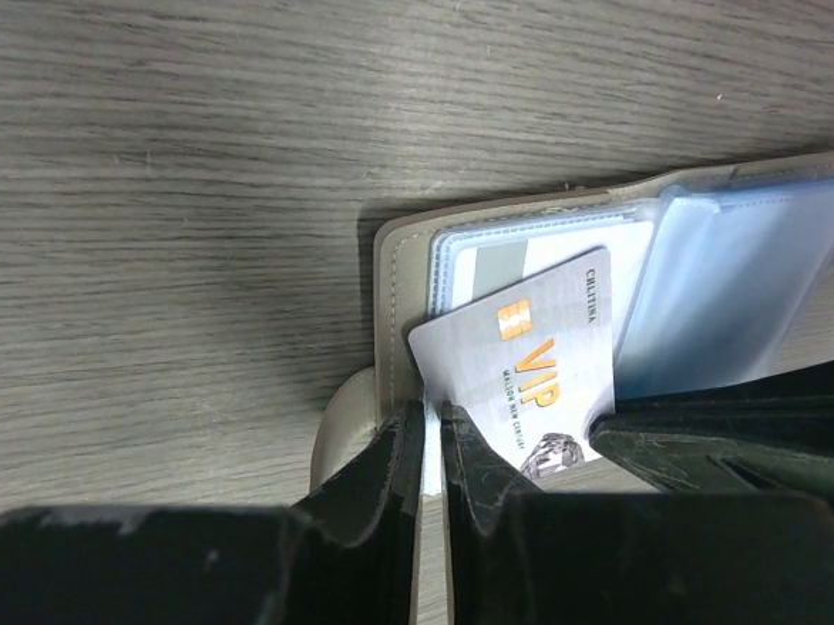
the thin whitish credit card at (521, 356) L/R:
Right.
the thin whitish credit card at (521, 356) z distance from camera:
0.153 m.
